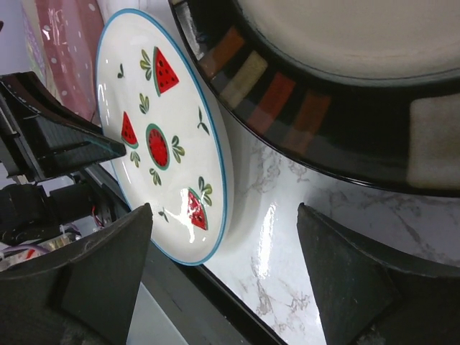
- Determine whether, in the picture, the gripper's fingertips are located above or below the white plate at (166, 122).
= below
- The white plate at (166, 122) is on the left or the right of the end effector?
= left
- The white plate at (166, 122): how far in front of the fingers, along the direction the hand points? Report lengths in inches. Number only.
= 3.8
